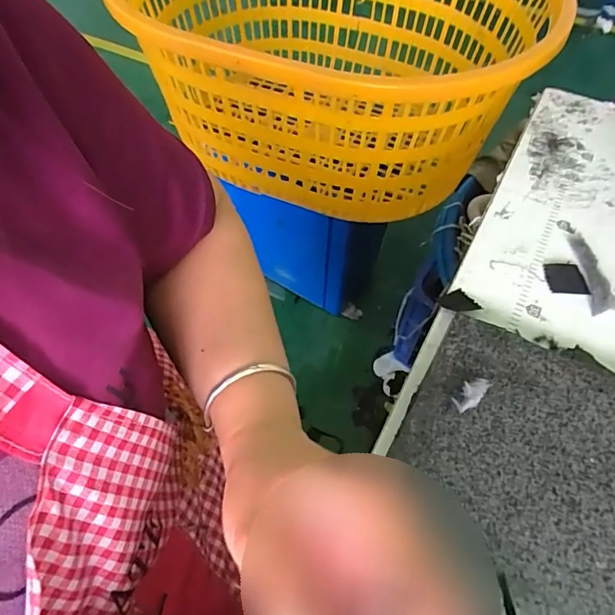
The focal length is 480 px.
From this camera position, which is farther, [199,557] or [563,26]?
[563,26]

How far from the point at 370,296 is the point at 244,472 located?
1.074 meters

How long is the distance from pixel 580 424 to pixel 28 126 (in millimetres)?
347

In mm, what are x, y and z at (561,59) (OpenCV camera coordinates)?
(1095, -1072, 1982)

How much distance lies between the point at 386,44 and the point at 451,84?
52.5 cm

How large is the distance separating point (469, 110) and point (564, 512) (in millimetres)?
448

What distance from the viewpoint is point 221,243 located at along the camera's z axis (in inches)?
12.74

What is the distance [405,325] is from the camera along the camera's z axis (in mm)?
1039

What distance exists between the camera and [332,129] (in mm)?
582

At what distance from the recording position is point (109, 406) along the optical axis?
0.215 metres

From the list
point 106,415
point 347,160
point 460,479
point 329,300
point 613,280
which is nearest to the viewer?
point 106,415

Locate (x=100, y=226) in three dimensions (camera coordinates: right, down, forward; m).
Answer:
(-0.092, -0.036, 0.209)

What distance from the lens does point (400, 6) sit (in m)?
0.829

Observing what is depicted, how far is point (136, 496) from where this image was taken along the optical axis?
238mm

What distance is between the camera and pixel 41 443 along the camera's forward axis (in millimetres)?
194

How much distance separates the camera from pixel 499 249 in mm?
411

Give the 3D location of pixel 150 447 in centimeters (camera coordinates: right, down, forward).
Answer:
(-7.8, 6.9, 24.5)

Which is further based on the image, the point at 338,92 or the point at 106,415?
the point at 338,92

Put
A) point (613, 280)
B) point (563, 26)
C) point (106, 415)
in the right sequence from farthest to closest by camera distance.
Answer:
point (563, 26), point (613, 280), point (106, 415)

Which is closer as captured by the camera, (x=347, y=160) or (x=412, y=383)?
(x=412, y=383)

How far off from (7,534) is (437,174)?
62.2 cm

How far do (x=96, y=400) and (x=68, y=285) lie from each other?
0.051 m

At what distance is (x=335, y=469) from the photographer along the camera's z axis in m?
0.218
